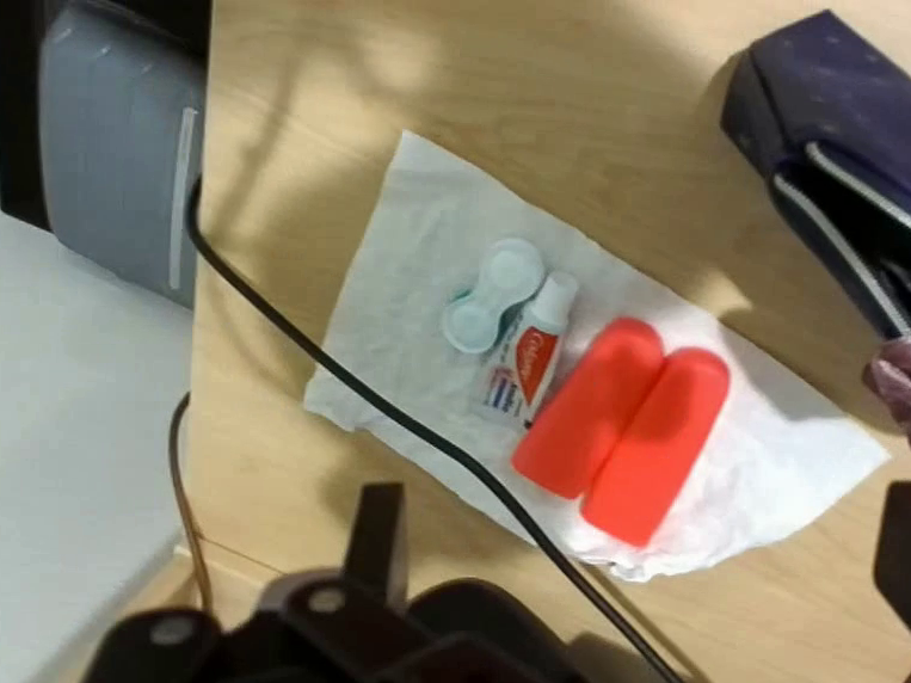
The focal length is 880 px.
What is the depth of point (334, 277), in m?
0.473
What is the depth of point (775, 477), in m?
0.446
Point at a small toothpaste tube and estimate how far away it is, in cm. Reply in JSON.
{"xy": [518, 368], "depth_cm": 45.3}
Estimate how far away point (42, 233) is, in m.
1.392
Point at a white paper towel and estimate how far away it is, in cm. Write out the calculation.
Position in the image: (789, 451)
Endpoints: (364, 238), (785, 536)
Size in pixels = sqrt((785 - 364)^2 + (536 - 238)^2) = 516 px
Physical size: about 26.7 cm
Depth = focal length * physical size / size in pixels = 880 * 26.7 / 516 = 45.5 cm
